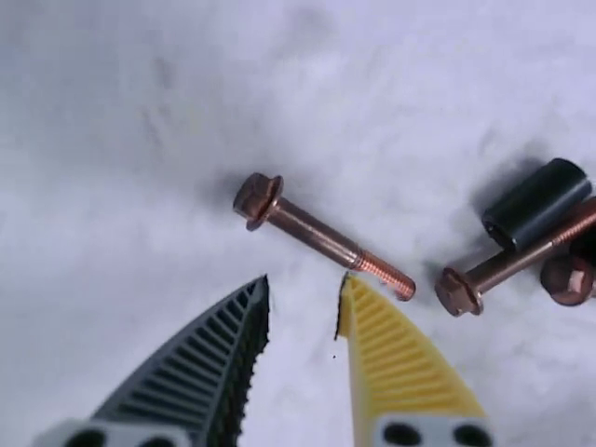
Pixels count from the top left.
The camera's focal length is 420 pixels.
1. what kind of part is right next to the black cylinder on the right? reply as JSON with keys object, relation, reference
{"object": "copper-coloured bolt", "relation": "next to", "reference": "black cylinder"}
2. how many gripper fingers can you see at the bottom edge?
There are two gripper fingers.
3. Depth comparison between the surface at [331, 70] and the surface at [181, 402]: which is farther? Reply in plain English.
The surface at [331, 70], it's more distant.
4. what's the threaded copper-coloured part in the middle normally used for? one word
Fastening
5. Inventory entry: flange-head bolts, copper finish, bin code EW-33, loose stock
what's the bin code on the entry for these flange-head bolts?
Bin code EW-33
